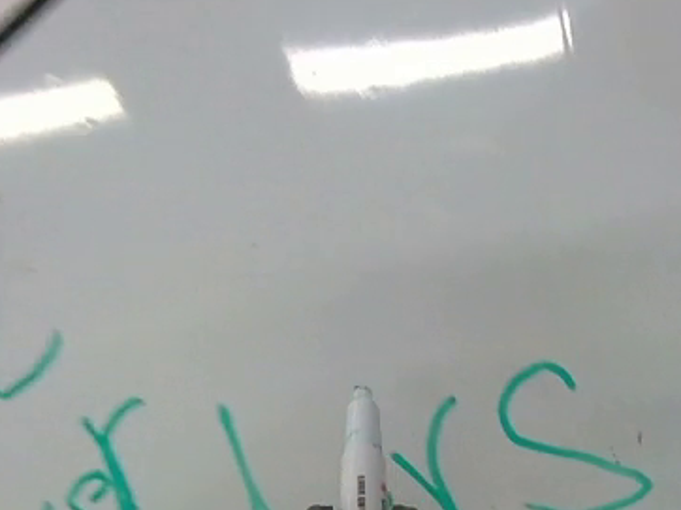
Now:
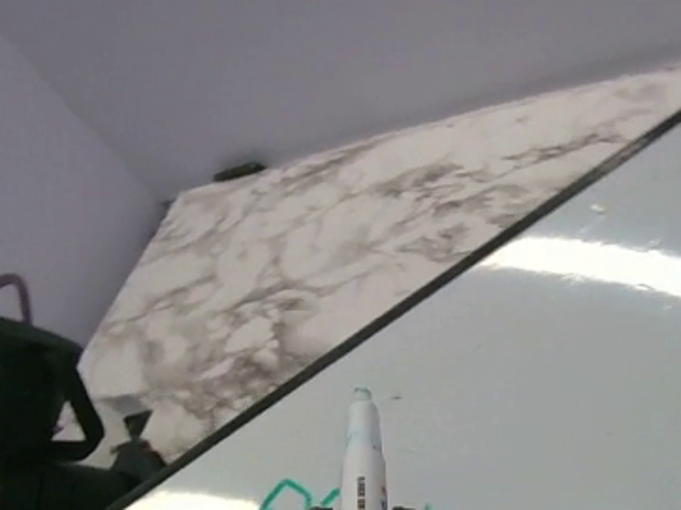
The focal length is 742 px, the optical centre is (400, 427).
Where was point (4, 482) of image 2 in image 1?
out of view
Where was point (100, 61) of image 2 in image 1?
out of view
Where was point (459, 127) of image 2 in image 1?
out of view
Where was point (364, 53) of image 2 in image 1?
out of view
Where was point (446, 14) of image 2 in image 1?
out of view
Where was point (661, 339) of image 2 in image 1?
[541, 196]
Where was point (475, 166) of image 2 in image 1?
out of view
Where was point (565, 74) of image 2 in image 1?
out of view
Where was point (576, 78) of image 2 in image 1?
out of view
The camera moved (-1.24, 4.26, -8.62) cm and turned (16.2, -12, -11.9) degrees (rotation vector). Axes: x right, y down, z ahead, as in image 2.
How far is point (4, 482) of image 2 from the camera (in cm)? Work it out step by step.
Match in image 1: out of view, so can't triangulate
Depth by eye ~ 39.8 cm
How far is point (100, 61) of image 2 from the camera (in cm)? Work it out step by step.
Match in image 1: out of view, so can't triangulate
Depth by eye ~ 81.0 cm
